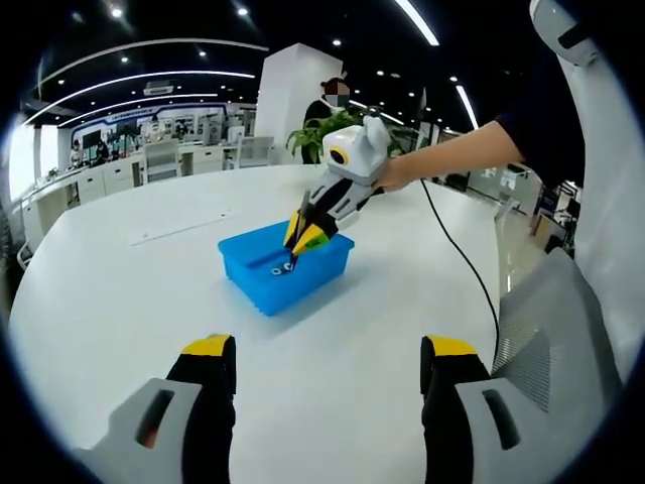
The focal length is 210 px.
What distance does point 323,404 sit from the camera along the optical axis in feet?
0.493

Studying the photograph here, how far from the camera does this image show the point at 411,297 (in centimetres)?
30.0

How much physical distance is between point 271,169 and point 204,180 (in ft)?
1.278

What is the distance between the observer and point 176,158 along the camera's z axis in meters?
1.860

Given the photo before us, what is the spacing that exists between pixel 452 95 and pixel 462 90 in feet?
1.881

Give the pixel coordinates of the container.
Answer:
(252, 272)

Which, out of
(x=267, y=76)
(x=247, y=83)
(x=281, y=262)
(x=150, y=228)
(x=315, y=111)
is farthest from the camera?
(x=247, y=83)

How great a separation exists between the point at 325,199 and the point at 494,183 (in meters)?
6.009

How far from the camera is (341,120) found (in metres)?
0.670

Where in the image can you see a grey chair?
(549, 343)

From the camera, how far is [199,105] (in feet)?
13.359

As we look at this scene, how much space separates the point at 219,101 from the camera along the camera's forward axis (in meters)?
4.344

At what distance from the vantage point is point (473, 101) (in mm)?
2964

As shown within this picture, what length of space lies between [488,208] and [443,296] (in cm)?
137.4

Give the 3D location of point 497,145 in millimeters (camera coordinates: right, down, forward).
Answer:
(237, -135, 201)

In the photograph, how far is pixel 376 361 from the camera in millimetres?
199

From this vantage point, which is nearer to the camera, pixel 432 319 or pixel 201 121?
pixel 432 319

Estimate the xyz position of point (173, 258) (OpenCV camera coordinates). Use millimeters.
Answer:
(-263, 27, 297)

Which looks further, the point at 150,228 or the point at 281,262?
the point at 150,228
